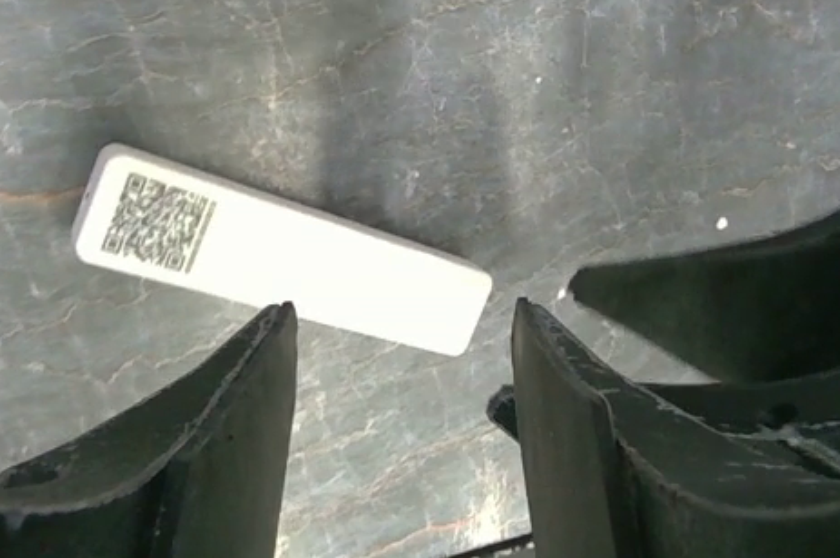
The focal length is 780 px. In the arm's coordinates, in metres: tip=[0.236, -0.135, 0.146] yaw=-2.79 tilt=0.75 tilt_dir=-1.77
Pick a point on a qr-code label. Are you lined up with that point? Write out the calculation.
Qr-code label: at (160, 221)
Where the gripper would land if lowered straight down: (246, 200)
Gap right in the image ~ -0.027 m
Gap up in the image ~ -0.004 m
Image right, in the arm's axes = (cos(yaw), sin(yaw)) = (cos(-2.79), sin(-2.79)) = (-0.939, -0.344)
Image up, in the arm's axes = (-sin(yaw), cos(yaw)) = (0.344, -0.939)
Move = gap right * image right + gap up * image up = -0.027 * (-0.939, -0.344) + (-0.004) * (0.344, -0.939) = (0.024, 0.013) m
New position = tip + move = (0.236, -0.135) + (0.024, 0.013) = (0.260, -0.122) m
Length of the move = sqrt(0.024**2 + 0.013**2) = 0.027 m
Lined up (within 0.02 m)? 0.027 >= 0.02, so no
